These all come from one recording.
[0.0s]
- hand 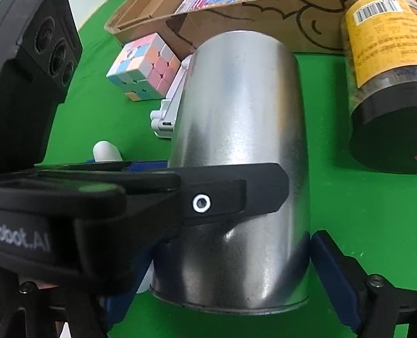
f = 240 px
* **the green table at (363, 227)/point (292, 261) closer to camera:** point (292, 261)
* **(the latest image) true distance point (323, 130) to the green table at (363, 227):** 7.9 centimetres
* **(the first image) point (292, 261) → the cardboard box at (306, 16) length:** 17.5 centimetres
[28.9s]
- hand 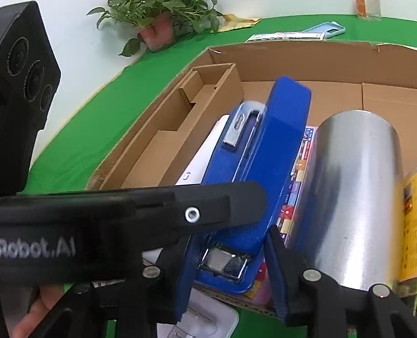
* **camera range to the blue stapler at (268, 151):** 12.4 centimetres
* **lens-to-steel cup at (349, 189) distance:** 13.1 centimetres
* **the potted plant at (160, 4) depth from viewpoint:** 70.4 centimetres
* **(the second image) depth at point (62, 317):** 5.4 centimetres
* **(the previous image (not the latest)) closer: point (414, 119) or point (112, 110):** point (414, 119)
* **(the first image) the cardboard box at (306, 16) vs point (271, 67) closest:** point (271, 67)
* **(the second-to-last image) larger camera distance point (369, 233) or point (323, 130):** point (323, 130)
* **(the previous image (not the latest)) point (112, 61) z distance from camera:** 38.0 centimetres
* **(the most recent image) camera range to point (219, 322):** 17.4 centimetres
